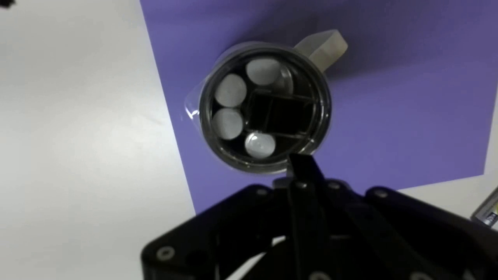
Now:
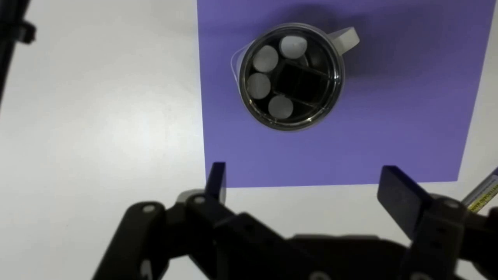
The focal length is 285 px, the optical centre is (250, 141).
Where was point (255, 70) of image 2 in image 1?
[220, 106]
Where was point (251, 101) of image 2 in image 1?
[221, 146]
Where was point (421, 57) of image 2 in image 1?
[427, 41]
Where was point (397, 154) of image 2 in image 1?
[408, 155]
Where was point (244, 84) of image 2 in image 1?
[209, 126]
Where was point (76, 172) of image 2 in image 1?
[51, 227]
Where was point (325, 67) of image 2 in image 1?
[307, 90]
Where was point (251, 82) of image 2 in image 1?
[217, 121]
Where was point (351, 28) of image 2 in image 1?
[335, 33]
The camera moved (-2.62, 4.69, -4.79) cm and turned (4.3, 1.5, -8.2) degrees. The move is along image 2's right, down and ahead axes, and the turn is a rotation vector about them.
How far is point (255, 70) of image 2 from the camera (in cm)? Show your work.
Match in image 1: (220, 106)
Lens distortion: small
With the camera's turn undone = (220, 106) rotated by (-4.3, -1.5, 8.2) degrees = (216, 123)
Shift in y = 123 - 70 = 53 px
Pixels from centre = 123 - 141 = -18 px
Depth = (focal length * move down - pixels from centre * move ahead) / shift = (285 * 4.69 - (-18) * (-4.79)) / 53 = (1336.65 - 86.22) / 53 = 1250.43 / 53 = 23.6 cm
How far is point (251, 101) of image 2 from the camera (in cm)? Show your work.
Match in image 1: (221, 146)
Lens distortion: small
With the camera's turn undone = (221, 146) rotated by (-4.3, -1.5, 8.2) degrees = (211, 163)
Shift in y = 163 - 101 = 62 px
Pixels from centre = 163 - 141 = 22 px
Depth = (focal length * move down - pixels from centre * move ahead) / shift = (285 * 4.69 - 22 * (-4.79)) / 62 = (1336.65 - (-105.38)) / 62 = 1442.03 / 62 = 23.3 cm
